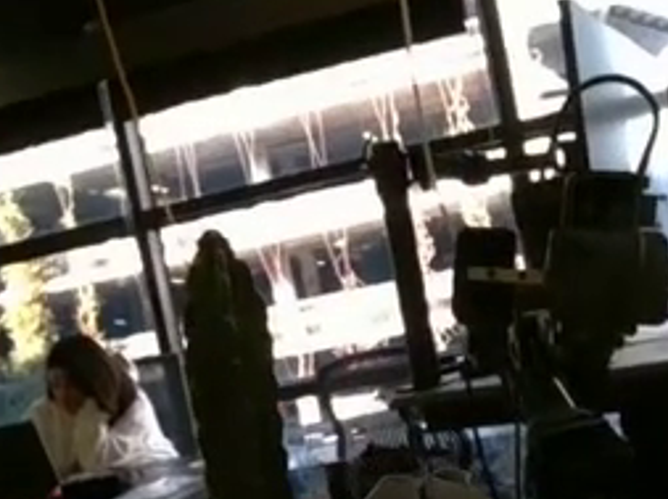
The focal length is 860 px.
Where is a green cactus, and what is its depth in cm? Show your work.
Pixel: (225, 328)
Endpoints: (190, 395), (276, 381)
Size in the image = √((276 − 190)² + (395 − 381)²) = 87 px
True size ≈ 6.6 cm
Depth = focal length × true size ÷ size in the image = 860 × 6.6 ÷ 87 = 65.2 cm
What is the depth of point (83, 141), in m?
3.40
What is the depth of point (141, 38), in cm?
313.5
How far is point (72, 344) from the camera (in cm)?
267.1
